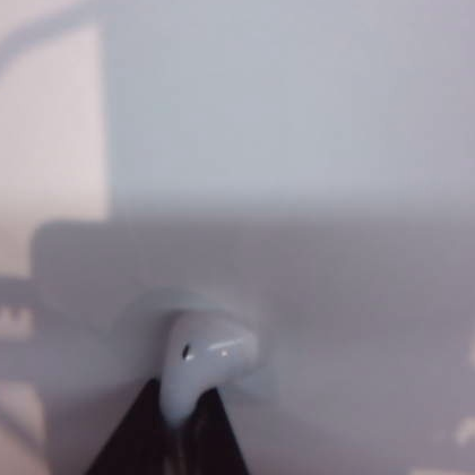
width across the earphone ... 1.8 centimetres
camera depth of the earphone ... 9.0 centimetres
